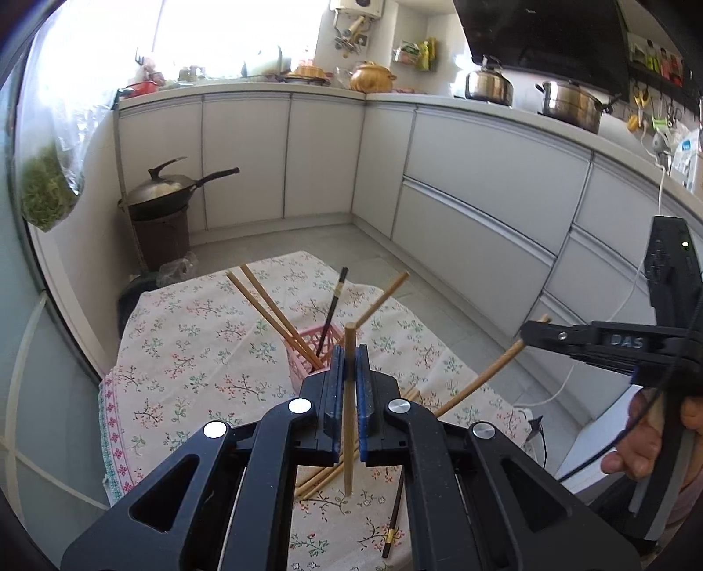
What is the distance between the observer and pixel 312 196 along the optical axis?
136.0 centimetres

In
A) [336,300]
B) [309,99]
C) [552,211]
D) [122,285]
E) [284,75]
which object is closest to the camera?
[336,300]

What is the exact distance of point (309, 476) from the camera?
0.273m

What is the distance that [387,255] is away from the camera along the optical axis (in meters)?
1.333

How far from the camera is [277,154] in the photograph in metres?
1.131

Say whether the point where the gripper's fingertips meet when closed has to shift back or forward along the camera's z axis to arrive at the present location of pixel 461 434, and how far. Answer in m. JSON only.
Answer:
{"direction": "back", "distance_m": 0.061}

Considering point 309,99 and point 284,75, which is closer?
point 309,99

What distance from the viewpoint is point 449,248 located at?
0.969m

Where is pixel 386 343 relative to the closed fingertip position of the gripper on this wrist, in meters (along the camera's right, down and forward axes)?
(0.064, 0.069, 0.354)

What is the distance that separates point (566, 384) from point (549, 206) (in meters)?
0.538

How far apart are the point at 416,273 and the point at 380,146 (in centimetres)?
63.0

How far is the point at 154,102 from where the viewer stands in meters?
0.682

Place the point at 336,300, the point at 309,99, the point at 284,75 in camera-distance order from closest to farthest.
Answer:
1. the point at 336,300
2. the point at 309,99
3. the point at 284,75

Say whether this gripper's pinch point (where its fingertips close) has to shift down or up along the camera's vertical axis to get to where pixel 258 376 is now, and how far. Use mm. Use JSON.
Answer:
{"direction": "down", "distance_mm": 106}

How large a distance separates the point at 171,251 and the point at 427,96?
1.149m

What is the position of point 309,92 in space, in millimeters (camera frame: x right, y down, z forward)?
(-195, -893, 1003)

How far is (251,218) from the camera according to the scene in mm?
1258

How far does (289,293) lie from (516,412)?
50.1 cm

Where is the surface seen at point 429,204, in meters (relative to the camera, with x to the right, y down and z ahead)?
(0.304, -0.327, 1.005)

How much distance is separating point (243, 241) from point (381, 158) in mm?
790

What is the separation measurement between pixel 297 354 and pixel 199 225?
108.9cm

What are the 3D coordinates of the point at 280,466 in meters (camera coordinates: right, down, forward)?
(-0.017, 0.043, 0.053)

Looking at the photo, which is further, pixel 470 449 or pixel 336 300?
pixel 336 300

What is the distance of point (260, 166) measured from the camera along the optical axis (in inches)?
44.16

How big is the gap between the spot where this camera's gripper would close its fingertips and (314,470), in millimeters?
250

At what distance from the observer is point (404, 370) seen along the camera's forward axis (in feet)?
1.431

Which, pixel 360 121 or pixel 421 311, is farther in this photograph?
pixel 360 121
